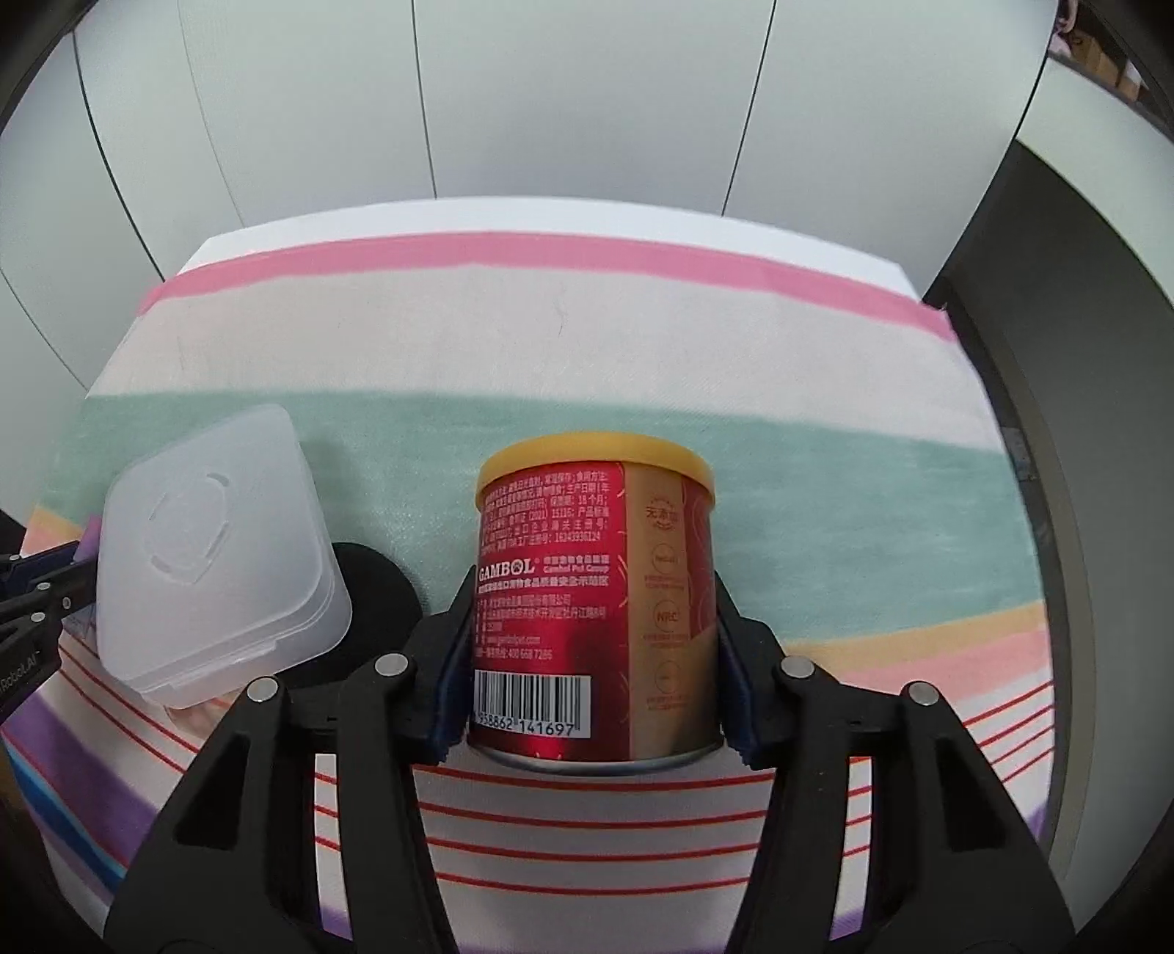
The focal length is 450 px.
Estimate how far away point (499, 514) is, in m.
0.093
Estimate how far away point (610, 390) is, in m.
0.160
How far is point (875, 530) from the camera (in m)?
0.138
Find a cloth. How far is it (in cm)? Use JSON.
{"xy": [588, 353], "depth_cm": 16.8}
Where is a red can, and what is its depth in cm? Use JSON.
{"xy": [595, 610], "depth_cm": 7.9}
